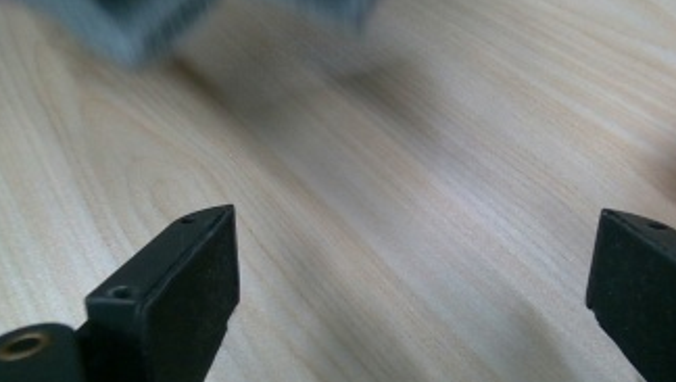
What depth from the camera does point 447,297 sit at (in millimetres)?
122

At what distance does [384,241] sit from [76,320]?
91mm

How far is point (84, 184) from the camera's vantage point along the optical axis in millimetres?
156

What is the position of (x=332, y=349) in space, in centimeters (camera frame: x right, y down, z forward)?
(-0.1, 4.2, 12.0)

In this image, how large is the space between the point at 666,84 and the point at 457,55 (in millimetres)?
70

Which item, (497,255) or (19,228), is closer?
(497,255)

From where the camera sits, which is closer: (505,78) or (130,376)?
(130,376)

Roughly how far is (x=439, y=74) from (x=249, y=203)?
7.9cm

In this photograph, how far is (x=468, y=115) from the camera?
0.149 m

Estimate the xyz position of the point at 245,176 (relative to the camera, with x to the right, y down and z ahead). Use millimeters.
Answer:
(-30, -5, 149)

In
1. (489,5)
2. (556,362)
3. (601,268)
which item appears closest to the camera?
(601,268)

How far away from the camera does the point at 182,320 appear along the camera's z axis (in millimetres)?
71

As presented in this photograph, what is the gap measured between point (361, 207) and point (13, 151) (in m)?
0.126

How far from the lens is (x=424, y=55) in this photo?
16.4cm

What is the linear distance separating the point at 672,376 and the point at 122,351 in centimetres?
8.1

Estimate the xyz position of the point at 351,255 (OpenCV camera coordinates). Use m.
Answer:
(0.004, 0.019, 0.132)

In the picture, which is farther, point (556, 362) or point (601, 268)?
point (556, 362)

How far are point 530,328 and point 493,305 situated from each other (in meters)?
0.011

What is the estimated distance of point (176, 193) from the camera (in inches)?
5.89

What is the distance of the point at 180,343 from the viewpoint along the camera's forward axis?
0.231 ft

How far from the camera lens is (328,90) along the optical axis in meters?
0.162

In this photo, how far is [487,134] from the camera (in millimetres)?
145

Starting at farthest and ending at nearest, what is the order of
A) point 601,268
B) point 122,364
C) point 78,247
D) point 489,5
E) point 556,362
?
point 489,5 > point 78,247 > point 556,362 > point 601,268 > point 122,364
